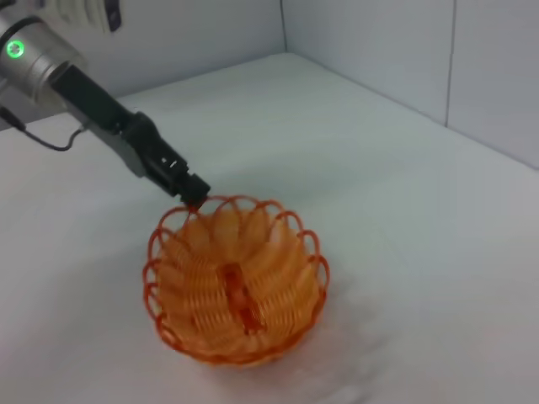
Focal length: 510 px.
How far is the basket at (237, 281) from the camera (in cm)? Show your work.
True size: about 16.3 cm
Edge pixels: (144, 280), (328, 280)
Apparent size = 328 - 144 = 184 px
Depth = focal length * true size / apparent size = 510 * 16.3 / 184 = 45.2 cm
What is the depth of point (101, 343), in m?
0.423
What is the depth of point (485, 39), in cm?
53.0
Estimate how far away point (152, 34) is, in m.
0.850
